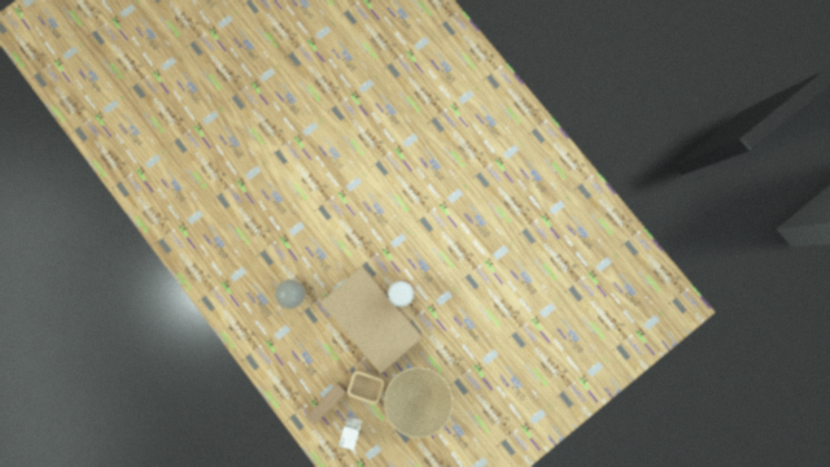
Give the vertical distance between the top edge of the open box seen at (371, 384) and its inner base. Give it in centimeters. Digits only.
3.1
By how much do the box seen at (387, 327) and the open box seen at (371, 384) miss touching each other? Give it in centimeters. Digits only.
1.0
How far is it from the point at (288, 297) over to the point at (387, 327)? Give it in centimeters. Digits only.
22.7
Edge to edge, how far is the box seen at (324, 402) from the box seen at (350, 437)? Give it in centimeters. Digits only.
4.5
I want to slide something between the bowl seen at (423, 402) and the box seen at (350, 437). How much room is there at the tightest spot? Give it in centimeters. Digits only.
6.9
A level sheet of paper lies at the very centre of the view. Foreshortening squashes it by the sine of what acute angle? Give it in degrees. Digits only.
85
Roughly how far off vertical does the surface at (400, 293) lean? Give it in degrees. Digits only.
90
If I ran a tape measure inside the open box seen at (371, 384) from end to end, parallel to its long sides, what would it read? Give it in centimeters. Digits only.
6.3
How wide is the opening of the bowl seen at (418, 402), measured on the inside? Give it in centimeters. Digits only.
14.2
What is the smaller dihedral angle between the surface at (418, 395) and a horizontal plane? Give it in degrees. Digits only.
0
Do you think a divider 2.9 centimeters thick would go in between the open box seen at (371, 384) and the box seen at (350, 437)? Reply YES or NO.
YES.
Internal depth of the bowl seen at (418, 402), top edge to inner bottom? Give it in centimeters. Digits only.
7.2
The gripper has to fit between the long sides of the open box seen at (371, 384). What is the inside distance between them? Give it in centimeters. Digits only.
4.7
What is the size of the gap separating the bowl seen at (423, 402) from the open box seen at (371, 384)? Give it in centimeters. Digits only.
2.2
